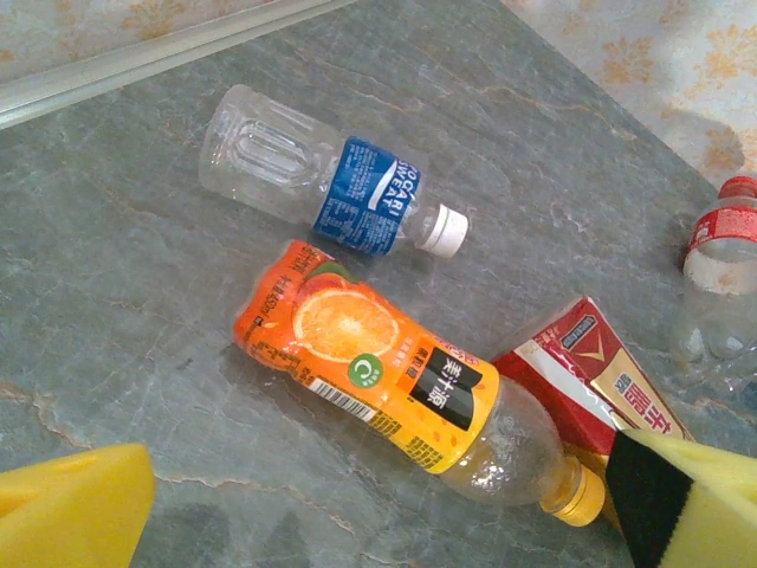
**Relative to the white-capped blue-labelled bottle at <269, 156>, is the gripper on the right or the left in this photo?**
Right.

**Should the gripper move down or up in the image if it needs to back off from the white-capped blue-labelled bottle at <269, 156>?**
Down.

**As the camera sees it, how much left or right, up or down, and forward or back does the orange juice bottle at <314, 324> need to travel to get to the white-capped blue-labelled bottle at <269, 156>?**
Left: 3.0 centimeters, up: 8.8 centimeters, forward: 4.2 centimeters.

